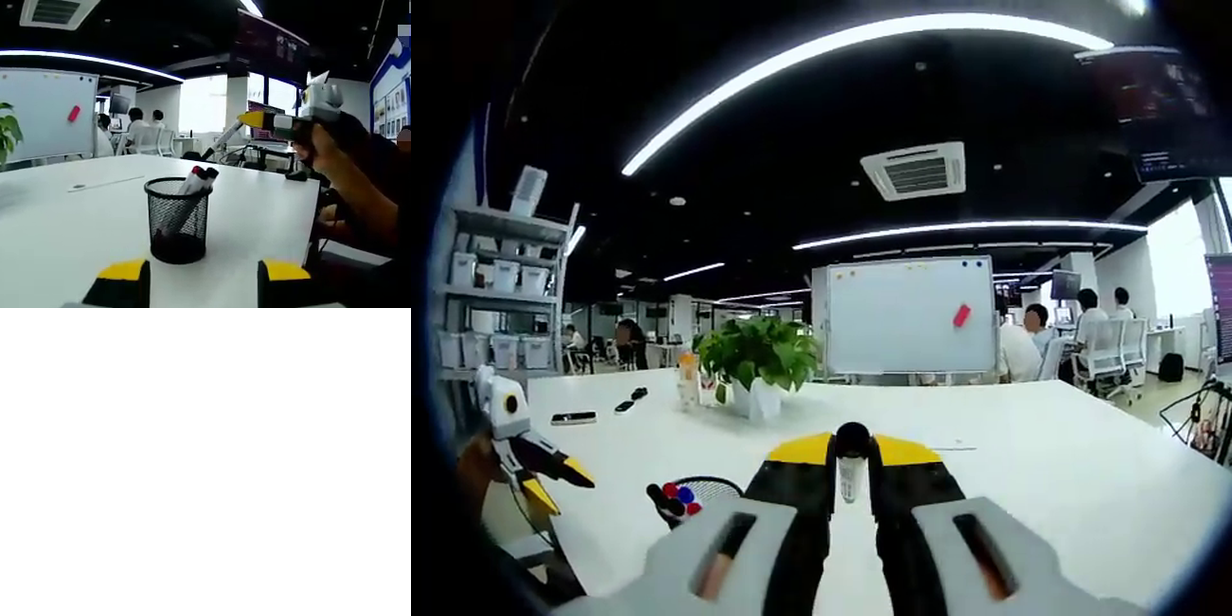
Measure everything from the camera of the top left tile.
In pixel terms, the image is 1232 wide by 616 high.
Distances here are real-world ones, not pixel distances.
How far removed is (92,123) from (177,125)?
461.0 cm

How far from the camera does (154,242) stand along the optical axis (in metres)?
0.242

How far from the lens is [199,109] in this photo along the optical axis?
5.623 m

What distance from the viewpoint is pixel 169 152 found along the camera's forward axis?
13.546 ft

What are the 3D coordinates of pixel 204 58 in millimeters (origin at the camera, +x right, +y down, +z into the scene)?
(-21, -2430, 4672)

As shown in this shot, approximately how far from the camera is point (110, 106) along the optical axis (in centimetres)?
331.1

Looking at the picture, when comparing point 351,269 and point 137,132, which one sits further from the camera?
point 137,132

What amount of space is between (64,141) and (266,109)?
135.9 centimetres

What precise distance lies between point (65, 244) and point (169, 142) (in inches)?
155.50

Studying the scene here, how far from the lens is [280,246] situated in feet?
0.919

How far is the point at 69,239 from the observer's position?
250 millimetres

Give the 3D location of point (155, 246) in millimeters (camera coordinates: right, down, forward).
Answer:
(-66, 123, 240)

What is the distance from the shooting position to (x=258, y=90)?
15.701 feet

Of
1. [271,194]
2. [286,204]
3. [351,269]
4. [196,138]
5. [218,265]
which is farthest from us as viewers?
[196,138]

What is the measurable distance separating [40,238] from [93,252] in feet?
0.384

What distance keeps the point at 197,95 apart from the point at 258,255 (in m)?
5.687

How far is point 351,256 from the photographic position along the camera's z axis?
32.5 cm

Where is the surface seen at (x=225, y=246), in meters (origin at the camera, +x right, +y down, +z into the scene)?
(0.032, 0.141, 0.282)

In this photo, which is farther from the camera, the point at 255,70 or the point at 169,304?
the point at 255,70

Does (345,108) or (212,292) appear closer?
(212,292)

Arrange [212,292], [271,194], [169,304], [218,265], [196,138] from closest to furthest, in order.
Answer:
[169,304], [212,292], [218,265], [271,194], [196,138]

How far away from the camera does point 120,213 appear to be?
0.377 metres

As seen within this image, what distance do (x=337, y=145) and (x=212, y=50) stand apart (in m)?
4.514
